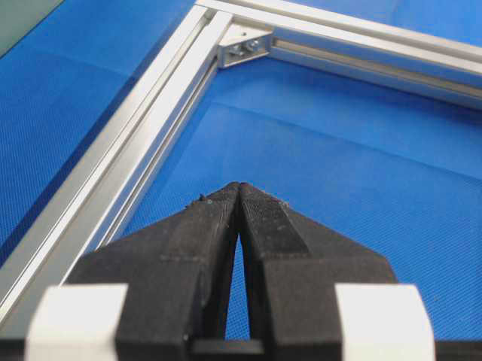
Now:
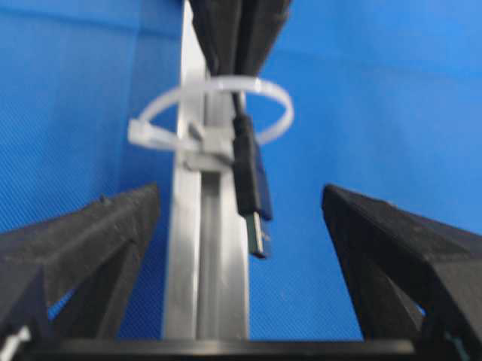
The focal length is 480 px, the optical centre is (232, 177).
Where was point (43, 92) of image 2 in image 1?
[464, 249]
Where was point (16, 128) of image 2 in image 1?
[447, 280]
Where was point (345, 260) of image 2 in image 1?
on the gripper
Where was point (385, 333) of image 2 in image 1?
on the gripper
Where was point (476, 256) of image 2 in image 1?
on the gripper
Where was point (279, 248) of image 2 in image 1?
out of view
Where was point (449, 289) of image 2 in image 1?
on the gripper
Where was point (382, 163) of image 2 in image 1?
out of view
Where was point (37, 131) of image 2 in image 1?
[465, 287]
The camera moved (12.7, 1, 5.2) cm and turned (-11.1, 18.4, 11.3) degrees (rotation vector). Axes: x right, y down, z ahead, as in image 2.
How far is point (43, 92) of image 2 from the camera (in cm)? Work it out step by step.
In image 1: (464, 249)
Lens distortion: small
Without the rotation = (464, 249) rotated by (11.1, -18.4, -11.3) degrees = (294, 125)
Disparity in x = 294 - 43 = 251 px
Pixels from centre = 294 - 232 = 62 px
Depth = (focal length · move right - pixels from centre · move ahead) / disparity = (480 · 12.7 - 62 · 5.2) / 251 = (6096 - 322.4) / 251 = 5773.6 / 251 = 23.0 cm
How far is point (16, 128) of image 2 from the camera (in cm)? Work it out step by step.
In image 1: (447, 280)
Lens distortion: small
Without the rotation = (447, 280) rotated by (11.1, -18.4, -11.3) degrees = (284, 155)
Disparity in x = 284 - 16 = 268 px
Pixels from centre = 284 - 232 = 52 px
Depth = (focal length · move right - pixels from centre · move ahead) / disparity = (480 · 12.7 - 52 · 5.2) / 268 = (6096 - 270.4) / 268 = 5825.6 / 268 = 21.7 cm
